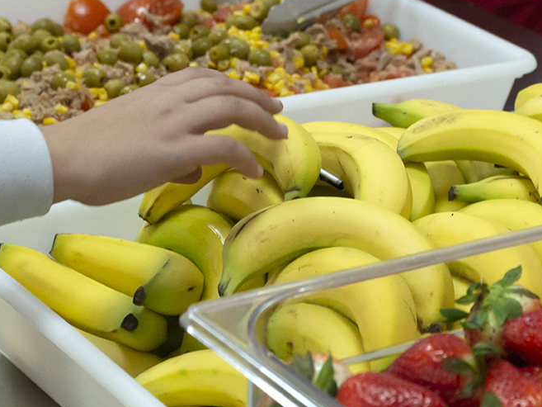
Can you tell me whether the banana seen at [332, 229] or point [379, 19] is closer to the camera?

banana seen at [332, 229]

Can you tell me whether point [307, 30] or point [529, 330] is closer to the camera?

point [529, 330]

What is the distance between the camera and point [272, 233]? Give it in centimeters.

101.0

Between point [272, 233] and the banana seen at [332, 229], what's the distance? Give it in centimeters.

3.2

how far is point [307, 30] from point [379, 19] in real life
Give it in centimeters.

7.1

